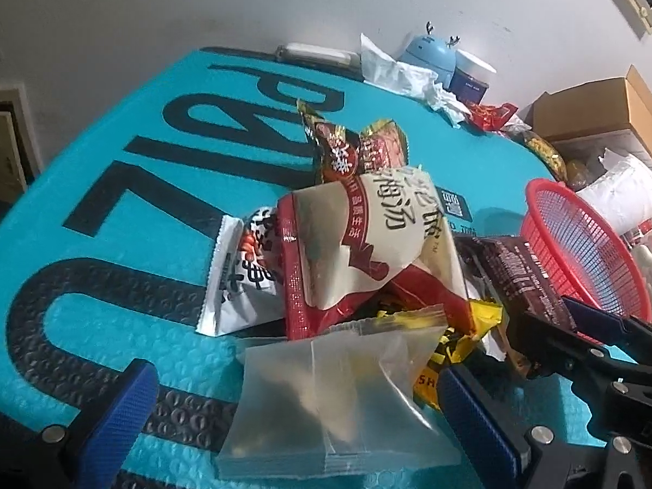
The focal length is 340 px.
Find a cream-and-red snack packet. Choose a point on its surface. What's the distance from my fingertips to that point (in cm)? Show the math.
Where the fingertips would meet: pixel (293, 353), depth ≈ 13.1 cm
Cream-and-red snack packet: pixel (355, 235), depth ≈ 13.0 cm
Ahead = object depth - fingertip depth = 13.0 - 13.1 = -0.1 cm
Right of the fingertips ≈ 2.4 cm
Down from the fingertips ≈ -4.7 cm
Straight-line distance = √(ahead² + right² + down²) = √((-0.1)² + 2.4² + (-4.7)²) = 5.3 cm
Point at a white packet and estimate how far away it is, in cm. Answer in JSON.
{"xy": [242, 292], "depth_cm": 15.2}
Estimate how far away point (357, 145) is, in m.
0.207
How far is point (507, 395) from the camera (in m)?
0.169
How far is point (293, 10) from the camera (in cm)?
41.3
